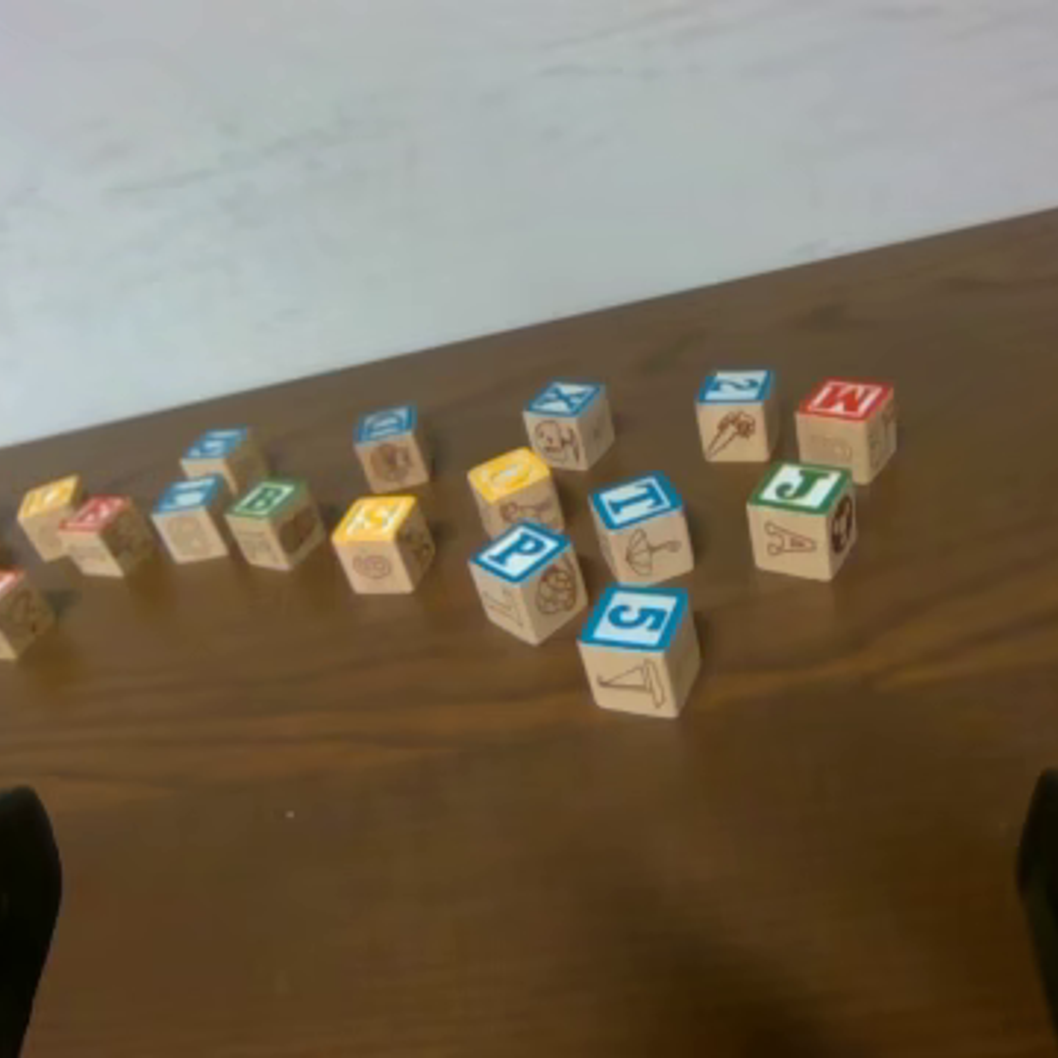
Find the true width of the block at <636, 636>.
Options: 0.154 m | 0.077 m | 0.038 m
0.038 m
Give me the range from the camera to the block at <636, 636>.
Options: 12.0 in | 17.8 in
12.0 in
